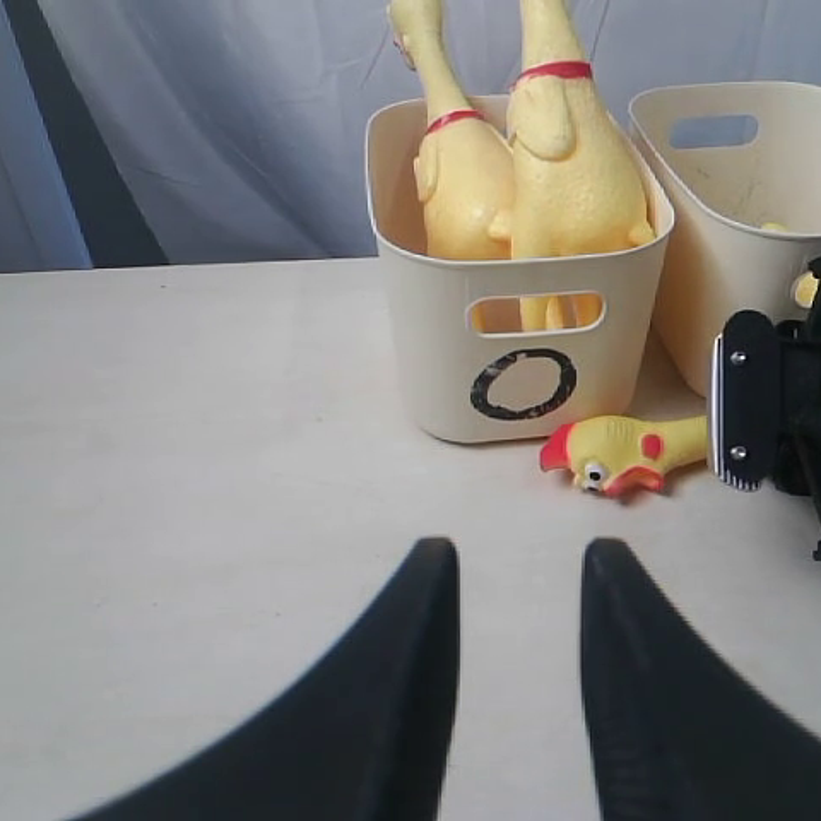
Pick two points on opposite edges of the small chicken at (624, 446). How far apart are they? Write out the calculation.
Actual size ≈ 4.7 cm
Edges: (624, 416), (624, 495)
Apparent size = 495 - 416 = 79 px
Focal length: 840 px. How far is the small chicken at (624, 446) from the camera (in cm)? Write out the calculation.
Distance from the camera = focal length × actual size / apparent size = 840 × 4.7 / 79 = 50.0 cm
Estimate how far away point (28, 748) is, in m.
0.383
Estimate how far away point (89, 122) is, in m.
0.913
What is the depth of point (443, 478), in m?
0.522
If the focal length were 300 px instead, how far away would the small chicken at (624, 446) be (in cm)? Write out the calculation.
Distance from the camera = focal length × actual size / apparent size = 300 × 4.7 / 79 = 17.8 cm
